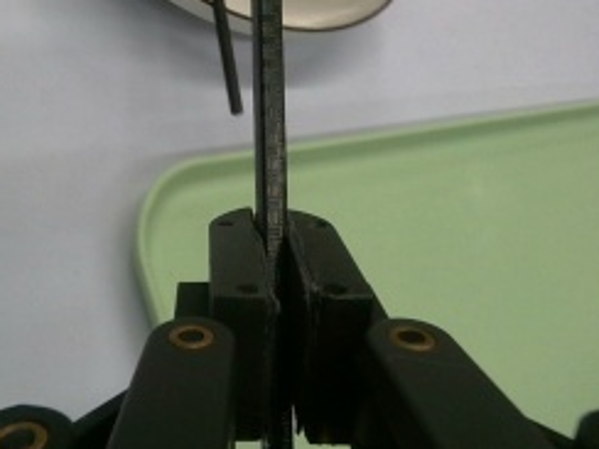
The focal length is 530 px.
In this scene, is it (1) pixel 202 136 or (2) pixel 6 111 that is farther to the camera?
(1) pixel 202 136

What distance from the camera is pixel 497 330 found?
0.862 ft

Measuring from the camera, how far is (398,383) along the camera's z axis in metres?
0.07

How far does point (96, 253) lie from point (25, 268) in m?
0.02

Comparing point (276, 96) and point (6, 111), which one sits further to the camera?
point (6, 111)

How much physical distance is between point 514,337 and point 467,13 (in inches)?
7.87

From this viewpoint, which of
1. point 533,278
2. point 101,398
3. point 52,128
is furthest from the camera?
point 533,278

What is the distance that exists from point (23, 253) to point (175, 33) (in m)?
0.12

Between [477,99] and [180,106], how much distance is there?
18.5 centimetres

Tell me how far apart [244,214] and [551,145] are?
281 mm

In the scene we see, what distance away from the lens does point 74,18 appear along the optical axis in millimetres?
203

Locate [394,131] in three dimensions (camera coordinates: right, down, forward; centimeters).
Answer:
(4.2, -4.3, 25.9)

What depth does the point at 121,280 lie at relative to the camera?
0.582ft

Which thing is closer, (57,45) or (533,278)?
(57,45)

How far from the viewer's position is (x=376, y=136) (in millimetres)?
252

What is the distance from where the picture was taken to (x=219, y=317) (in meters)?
0.08

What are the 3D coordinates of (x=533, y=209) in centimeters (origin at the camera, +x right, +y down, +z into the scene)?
(12.4, -0.7, 31.0)

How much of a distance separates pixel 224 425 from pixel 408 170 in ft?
0.73

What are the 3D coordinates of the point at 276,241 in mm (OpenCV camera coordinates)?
(-5, 3, 99)

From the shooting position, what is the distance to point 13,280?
158 millimetres

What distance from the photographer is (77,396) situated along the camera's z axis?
0.16 metres

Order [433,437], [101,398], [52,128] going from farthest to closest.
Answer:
[52,128] → [101,398] → [433,437]

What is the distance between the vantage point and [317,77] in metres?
0.26
